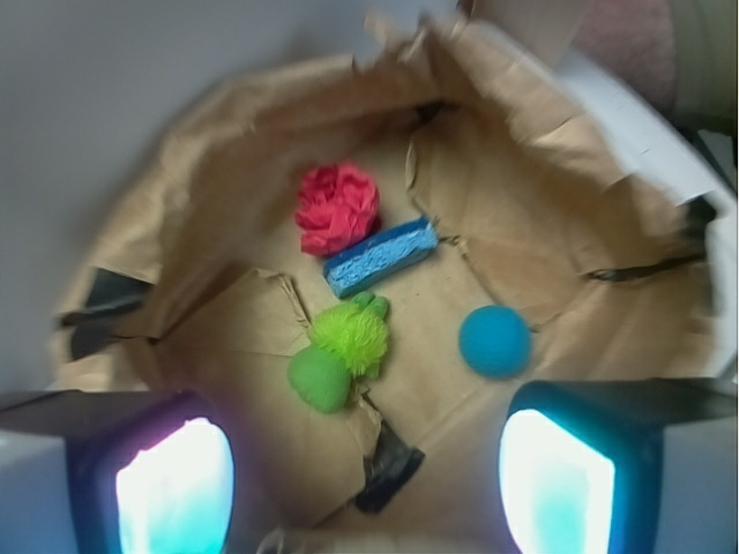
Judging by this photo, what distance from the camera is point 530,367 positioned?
0.732 ft

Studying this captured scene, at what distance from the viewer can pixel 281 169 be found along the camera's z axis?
0.24 metres

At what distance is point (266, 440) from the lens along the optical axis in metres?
0.23

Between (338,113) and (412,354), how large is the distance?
148mm

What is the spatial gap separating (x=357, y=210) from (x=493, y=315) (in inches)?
3.74

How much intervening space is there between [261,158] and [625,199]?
0.623 feet

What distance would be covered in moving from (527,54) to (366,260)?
0.19 meters

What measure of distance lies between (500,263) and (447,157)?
0.08 metres

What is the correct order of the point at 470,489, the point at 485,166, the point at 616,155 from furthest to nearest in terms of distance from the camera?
the point at 485,166
the point at 470,489
the point at 616,155

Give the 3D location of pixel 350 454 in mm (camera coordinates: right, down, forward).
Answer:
(0, 103, 226)

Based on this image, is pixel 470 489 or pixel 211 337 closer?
pixel 470 489

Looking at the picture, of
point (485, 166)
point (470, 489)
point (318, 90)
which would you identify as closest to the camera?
point (318, 90)

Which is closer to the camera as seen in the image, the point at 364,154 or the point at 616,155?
the point at 616,155

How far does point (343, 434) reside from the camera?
0.23 m

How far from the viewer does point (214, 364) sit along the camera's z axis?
24.6cm

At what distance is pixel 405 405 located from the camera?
9.11 inches

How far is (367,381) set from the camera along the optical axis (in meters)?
0.23

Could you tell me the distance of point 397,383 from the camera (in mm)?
235

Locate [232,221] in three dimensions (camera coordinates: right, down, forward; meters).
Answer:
(-0.076, -0.040, 0.244)

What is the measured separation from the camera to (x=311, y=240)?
0.22m

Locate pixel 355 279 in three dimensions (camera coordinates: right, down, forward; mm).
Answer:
(2, -2, 226)

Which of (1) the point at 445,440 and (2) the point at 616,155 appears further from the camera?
(1) the point at 445,440

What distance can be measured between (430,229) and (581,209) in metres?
0.09
